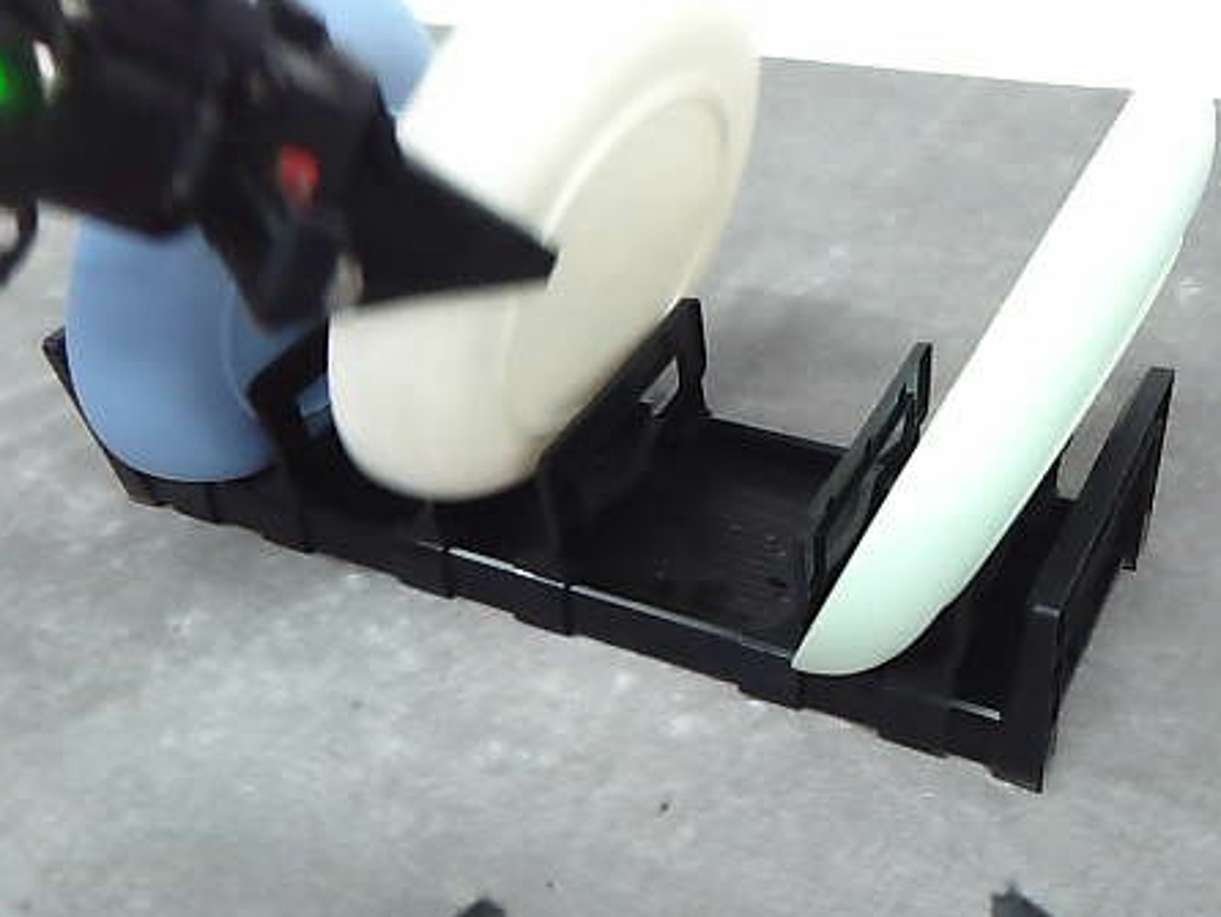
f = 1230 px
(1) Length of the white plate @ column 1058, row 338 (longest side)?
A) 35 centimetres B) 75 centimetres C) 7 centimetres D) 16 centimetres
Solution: D
